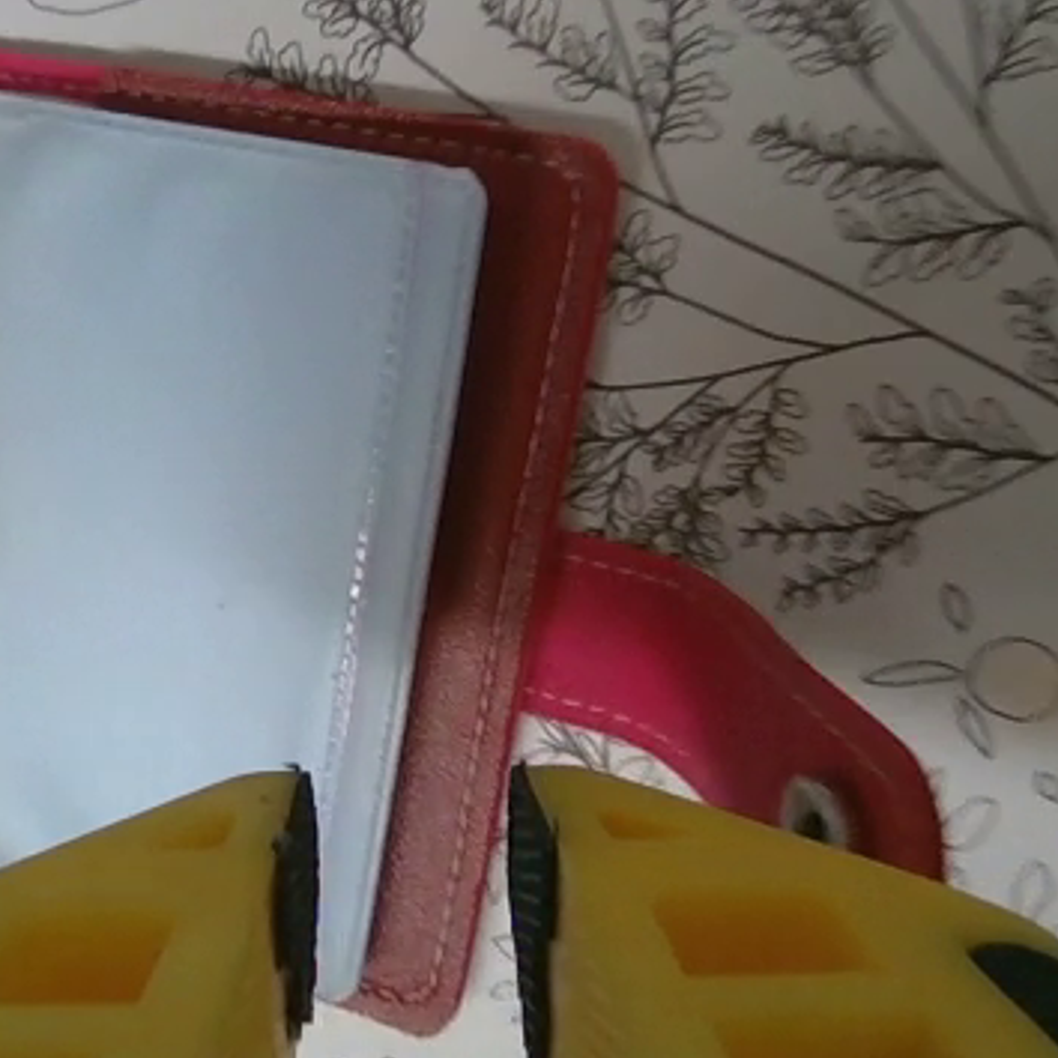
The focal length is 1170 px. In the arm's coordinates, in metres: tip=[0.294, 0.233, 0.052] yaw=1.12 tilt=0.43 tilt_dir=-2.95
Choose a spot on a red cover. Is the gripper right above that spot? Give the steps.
Red cover: pixel (527, 437)
Where the gripper would land: (496, 669)
Gap right in the picture ≈ 0.003 m
Gap up in the picture ≈ 0.026 m
Picture right, in the arm's axes = (cos(yaw), sin(yaw)) = (cos(1.12), sin(1.12)) = (0.436, 0.900)
Picture up, in the arm's axes = (-sin(yaw), cos(yaw)) = (-0.900, 0.436)
Move = gap right × picture right + gap up × picture up = 0.003 × (0.436, 0.900) + 0.026 × (-0.900, 0.436) = (-0.022, 0.014) m
Goal = tip + move = (0.294, 0.233) + (-0.022, 0.014) = (0.272, 0.247) m
Distance to move = √((-0.022)² + 0.014²) = 0.026 m
Lined up (within 0.02 m)? 0.026 ≥ 0.02, so no
